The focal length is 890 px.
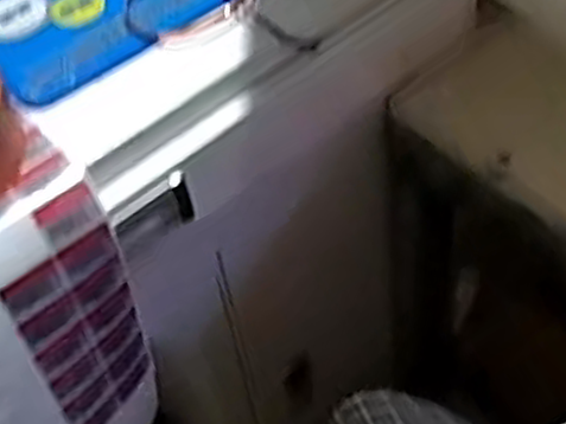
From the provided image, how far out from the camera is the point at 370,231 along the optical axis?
0.78 meters

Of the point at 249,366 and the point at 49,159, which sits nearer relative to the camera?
the point at 49,159

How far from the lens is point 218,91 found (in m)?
0.54

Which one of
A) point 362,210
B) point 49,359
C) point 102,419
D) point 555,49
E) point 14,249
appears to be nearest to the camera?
point 14,249

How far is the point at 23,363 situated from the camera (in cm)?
50.7

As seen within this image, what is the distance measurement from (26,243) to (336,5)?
279mm

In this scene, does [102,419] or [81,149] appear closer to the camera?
[81,149]

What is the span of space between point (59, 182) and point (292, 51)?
0.17m

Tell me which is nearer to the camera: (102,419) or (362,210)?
(102,419)

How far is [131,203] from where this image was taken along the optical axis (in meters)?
0.52

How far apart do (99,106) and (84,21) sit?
0.264 feet

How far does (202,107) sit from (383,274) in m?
0.35

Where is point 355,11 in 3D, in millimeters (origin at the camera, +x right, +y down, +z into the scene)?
(52, -143, 628)

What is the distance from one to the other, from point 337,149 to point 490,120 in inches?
4.85

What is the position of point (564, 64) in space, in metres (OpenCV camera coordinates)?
(0.206, -0.108, 0.648)

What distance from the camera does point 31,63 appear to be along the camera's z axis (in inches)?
21.53

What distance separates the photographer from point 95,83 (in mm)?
534

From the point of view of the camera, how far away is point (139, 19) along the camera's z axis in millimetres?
567

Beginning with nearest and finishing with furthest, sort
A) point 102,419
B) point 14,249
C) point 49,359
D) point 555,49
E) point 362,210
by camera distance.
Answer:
1. point 14,249
2. point 49,359
3. point 102,419
4. point 555,49
5. point 362,210

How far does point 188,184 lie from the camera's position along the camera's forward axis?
538mm

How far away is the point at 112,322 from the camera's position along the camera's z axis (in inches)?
21.62

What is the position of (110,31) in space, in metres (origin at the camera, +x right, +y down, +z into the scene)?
(-0.109, -0.115, 0.561)

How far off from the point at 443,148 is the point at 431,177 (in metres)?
0.05
